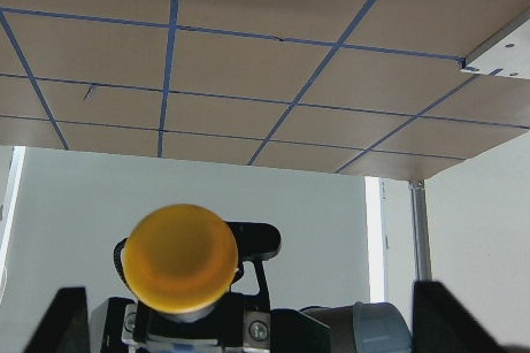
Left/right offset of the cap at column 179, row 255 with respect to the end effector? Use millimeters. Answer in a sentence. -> With respect to the gripper tips, the lateral displacement of the cap at column 179, row 255 is 21 millimeters to the left.
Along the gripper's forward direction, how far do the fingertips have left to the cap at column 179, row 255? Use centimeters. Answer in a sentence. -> Only counting the approach direction, the cap at column 179, row 255 is forward of the fingertip plane by 2.4 centimeters.
